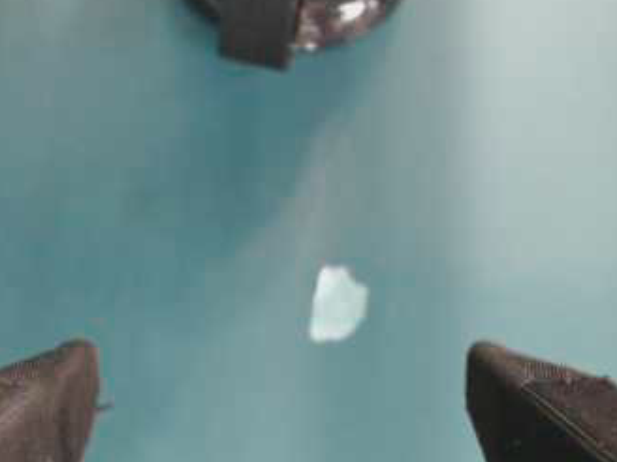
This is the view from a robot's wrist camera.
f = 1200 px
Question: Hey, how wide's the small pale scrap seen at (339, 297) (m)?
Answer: 0.013 m.

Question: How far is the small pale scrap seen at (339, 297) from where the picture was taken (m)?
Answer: 0.277 m.

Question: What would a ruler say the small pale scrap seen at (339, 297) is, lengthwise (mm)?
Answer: 18 mm.

